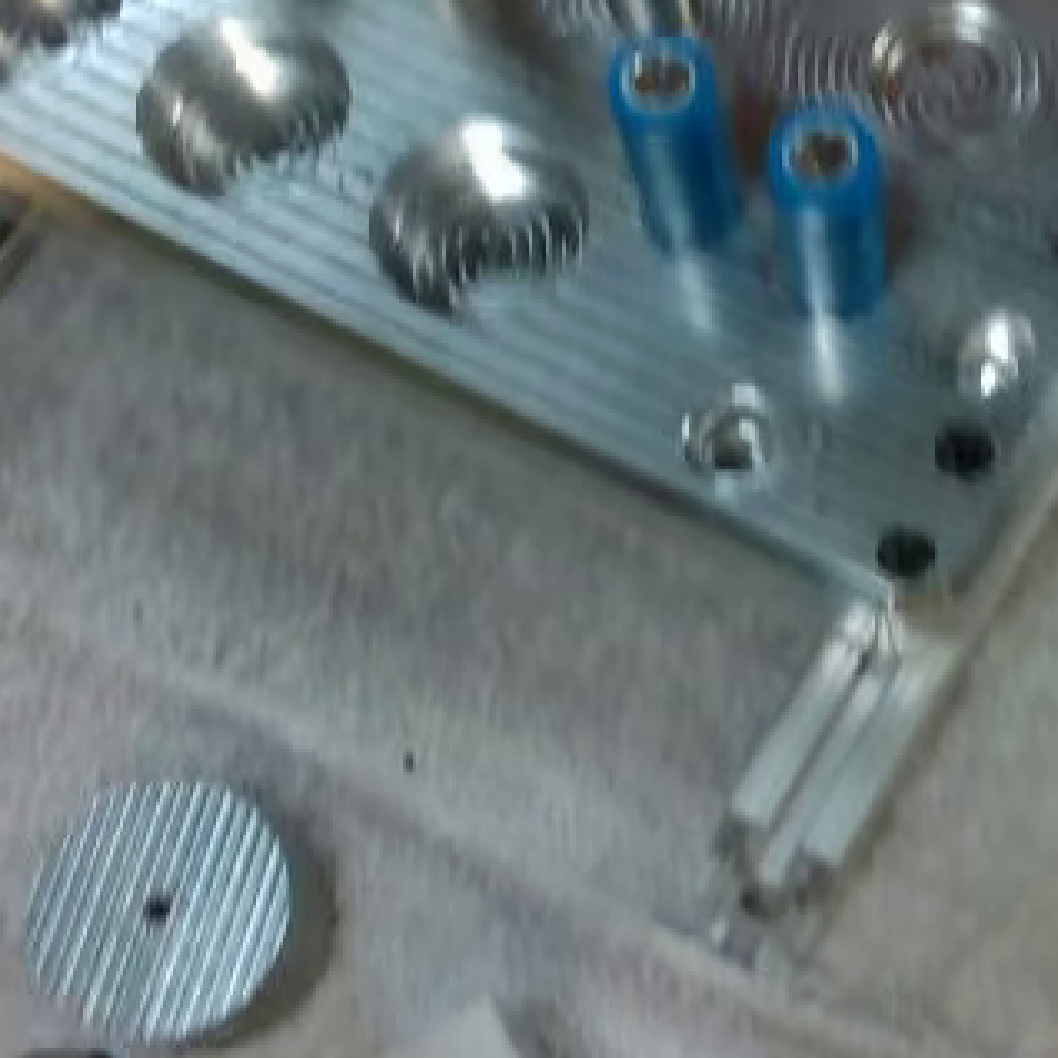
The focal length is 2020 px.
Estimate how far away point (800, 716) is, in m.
0.384
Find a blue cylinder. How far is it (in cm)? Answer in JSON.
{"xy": [660, 84], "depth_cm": 33.6}
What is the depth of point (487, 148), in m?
0.381
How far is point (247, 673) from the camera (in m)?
0.416
